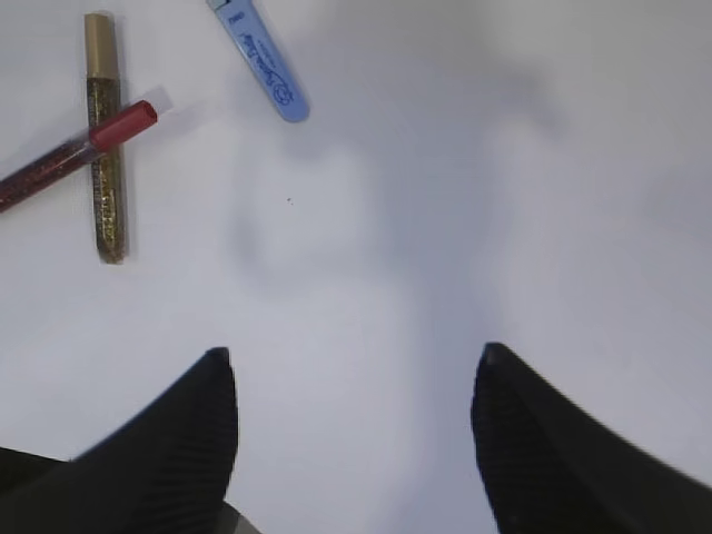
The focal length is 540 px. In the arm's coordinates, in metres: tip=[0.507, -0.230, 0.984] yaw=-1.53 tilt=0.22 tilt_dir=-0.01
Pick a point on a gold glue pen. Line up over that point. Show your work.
Gold glue pen: at (107, 189)
Where the gripper would land: (342, 222)
Offset right in the picture ≈ -0.124 m
Offset up in the picture ≈ 0.019 m
Picture right, in the arm's axes = (cos(yaw), sin(yaw)) = (cos(-1.53), sin(-1.53)) = (0.041, -0.999)
Picture up, in the arm's axes = (-sin(yaw), cos(yaw)) = (0.999, 0.041)
Move = offset right × picture right + offset up × picture up = -0.124 × (0.041, -0.999) + 0.019 × (0.999, 0.041) = (0.014, 0.125) m
Goal = tip + move = (0.507, -0.230) + (0.014, 0.125) = (0.521, -0.105) m
Distance to move = √(0.014² + 0.125²) = 0.126 m
Lined up before moving (within 0.02 m)? 0.126 ≥ 0.02, so no
